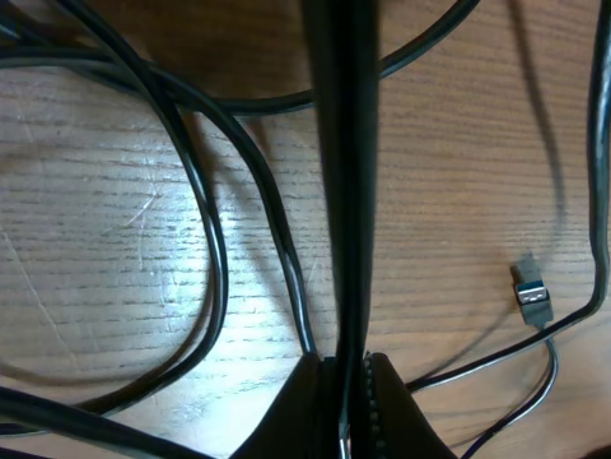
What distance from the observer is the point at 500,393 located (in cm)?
25.4

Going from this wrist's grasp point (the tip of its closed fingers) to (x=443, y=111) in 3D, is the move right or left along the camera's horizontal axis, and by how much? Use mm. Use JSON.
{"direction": "right", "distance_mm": 38}

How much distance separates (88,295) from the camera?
137mm

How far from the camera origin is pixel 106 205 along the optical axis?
0.124 metres

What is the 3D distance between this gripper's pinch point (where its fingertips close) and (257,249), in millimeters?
62

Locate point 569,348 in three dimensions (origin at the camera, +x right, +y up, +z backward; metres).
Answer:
(0.170, -0.077, -0.249)

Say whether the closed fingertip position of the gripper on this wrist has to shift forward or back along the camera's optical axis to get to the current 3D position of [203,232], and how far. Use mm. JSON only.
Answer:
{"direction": "forward", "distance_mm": 41}

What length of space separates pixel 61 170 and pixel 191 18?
0.053 meters

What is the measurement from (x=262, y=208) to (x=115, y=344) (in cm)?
7.2

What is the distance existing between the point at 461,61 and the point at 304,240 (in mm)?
79

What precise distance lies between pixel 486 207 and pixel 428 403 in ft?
0.427

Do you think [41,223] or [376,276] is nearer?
[41,223]

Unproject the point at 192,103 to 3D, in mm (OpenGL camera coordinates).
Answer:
(-30, 33, -113)

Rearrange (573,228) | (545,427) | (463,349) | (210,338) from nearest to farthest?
(210,338) < (573,228) < (463,349) < (545,427)

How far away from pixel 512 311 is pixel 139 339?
0.177 meters

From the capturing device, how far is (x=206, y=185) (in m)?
0.127

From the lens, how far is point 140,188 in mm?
124

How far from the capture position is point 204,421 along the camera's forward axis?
18.6cm

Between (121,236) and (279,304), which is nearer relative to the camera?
(121,236)

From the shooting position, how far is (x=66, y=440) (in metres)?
0.166

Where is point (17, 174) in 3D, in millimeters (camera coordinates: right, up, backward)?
(-74, 14, -113)

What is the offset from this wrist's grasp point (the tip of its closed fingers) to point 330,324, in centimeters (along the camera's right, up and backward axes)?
(0.3, -0.6, -8.1)

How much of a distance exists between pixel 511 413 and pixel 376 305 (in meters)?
0.179

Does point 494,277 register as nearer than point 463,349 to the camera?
Yes

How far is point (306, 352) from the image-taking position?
0.573ft

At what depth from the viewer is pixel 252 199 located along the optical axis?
0.442ft

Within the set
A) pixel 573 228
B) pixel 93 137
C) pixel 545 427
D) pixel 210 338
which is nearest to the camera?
pixel 93 137
